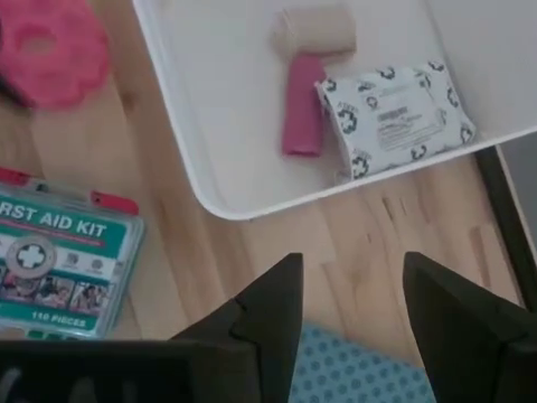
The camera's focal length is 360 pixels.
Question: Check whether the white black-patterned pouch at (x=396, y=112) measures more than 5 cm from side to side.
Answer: Yes

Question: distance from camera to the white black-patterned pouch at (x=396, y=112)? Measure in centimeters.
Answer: Roughly 39.4 cm from the viewpoint.

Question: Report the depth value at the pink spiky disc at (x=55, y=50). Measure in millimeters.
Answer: 370 mm from the camera.

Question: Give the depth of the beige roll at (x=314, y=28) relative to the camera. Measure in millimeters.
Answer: The beige roll at (x=314, y=28) sits about 416 mm away.

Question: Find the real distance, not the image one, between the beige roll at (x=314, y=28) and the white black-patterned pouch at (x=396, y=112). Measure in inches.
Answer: Just about 5.4 in.

